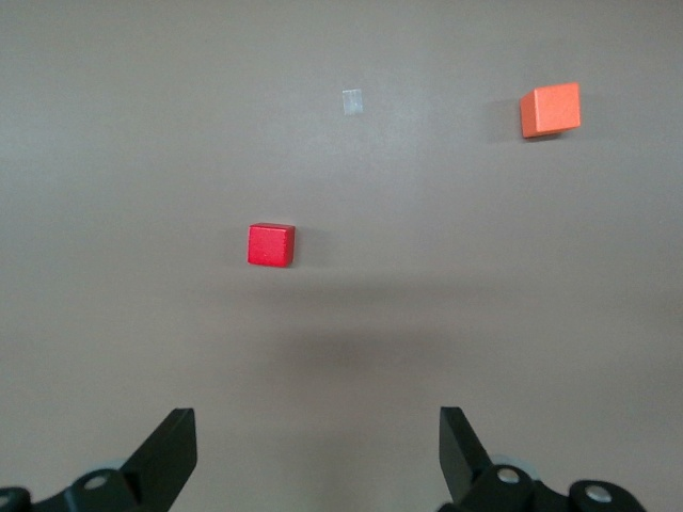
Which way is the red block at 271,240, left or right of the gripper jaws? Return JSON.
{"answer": "left"}
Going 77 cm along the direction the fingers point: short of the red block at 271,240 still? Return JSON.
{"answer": false}
